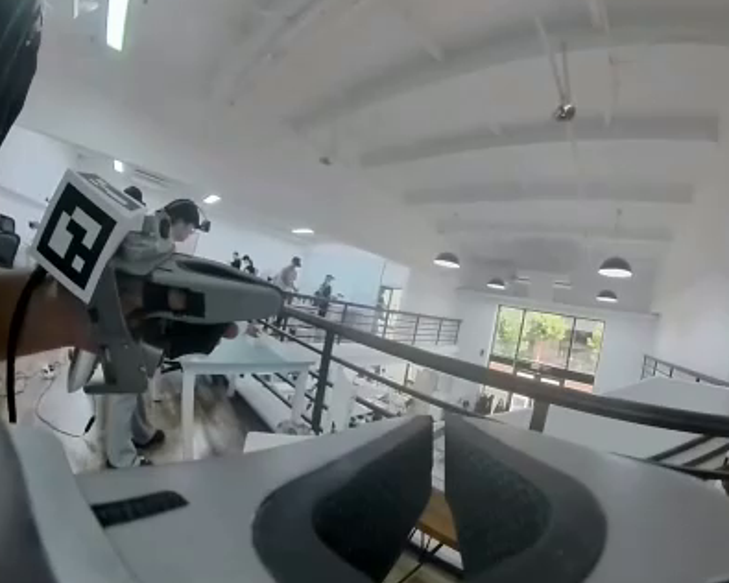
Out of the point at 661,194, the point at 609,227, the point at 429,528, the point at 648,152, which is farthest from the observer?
the point at 609,227

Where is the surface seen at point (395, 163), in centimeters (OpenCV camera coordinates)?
(51.4, -238.1, 485.9)

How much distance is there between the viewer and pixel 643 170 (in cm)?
260.6

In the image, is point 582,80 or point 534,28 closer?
point 534,28

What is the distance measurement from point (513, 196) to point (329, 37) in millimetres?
4108

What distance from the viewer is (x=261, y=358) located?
174.1cm

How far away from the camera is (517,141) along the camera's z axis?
3.204 meters

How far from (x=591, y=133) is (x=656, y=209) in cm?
237.5

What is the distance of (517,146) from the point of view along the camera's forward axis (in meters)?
3.425

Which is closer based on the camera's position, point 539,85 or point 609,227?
point 539,85

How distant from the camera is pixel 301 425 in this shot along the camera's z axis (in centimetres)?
198.2

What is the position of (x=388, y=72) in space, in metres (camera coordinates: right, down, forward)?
(0.168, -2.641, 2.842)

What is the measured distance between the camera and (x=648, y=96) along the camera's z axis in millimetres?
1572

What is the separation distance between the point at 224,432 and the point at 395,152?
4864 millimetres

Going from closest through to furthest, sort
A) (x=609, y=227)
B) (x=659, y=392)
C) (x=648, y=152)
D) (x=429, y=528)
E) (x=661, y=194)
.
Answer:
(x=429, y=528)
(x=659, y=392)
(x=648, y=152)
(x=661, y=194)
(x=609, y=227)

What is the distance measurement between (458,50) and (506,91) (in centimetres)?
79.9

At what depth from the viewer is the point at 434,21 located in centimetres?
193.3

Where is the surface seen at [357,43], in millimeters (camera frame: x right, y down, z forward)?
(-224, -2702, 2470)

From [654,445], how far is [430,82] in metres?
4.182

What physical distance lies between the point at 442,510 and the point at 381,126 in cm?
480.7

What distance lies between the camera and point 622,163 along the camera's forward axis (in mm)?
2702

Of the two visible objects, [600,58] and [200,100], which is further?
[200,100]

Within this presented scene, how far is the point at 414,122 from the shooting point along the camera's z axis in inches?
149.34
